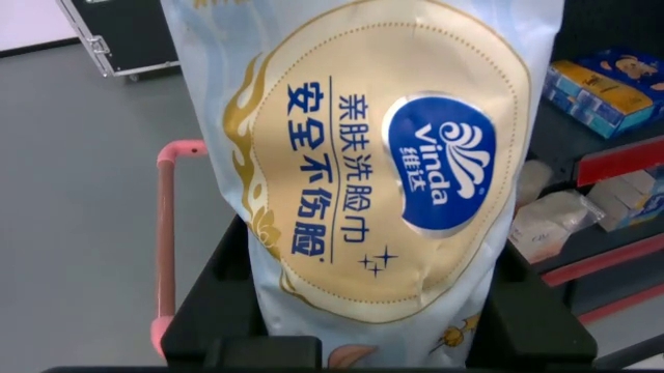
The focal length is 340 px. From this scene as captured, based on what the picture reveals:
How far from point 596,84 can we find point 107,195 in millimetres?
1950

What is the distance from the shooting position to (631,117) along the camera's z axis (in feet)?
1.563

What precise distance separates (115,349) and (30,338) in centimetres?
34.8

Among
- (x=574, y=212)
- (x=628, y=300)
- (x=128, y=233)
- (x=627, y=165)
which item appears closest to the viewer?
(x=627, y=165)

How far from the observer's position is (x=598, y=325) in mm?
1145

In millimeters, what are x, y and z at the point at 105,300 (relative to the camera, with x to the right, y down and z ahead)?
(-918, 437, 1384)

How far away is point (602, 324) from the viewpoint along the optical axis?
114.6 centimetres

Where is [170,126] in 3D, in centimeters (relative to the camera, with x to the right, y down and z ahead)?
(-94.7, -39.6, 201.5)

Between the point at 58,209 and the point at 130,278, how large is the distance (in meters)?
0.604

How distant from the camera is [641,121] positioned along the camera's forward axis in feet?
1.629

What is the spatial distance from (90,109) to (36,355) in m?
1.495

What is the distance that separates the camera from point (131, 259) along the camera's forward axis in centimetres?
149.6

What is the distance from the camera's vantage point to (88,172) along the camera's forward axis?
1812 mm

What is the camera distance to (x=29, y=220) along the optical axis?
1633 mm

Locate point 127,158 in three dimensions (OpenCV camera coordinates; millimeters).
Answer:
(-1119, -197, 1868)

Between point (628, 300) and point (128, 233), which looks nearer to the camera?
point (628, 300)

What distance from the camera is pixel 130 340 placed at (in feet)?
4.219

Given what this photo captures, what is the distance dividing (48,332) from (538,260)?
1.708 m

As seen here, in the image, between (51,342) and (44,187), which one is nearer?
(51,342)

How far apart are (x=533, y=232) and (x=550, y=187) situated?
5.80 inches

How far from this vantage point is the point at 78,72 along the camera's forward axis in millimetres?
2384

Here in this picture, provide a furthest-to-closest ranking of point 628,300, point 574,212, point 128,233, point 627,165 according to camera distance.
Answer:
point 128,233 > point 628,300 > point 574,212 > point 627,165
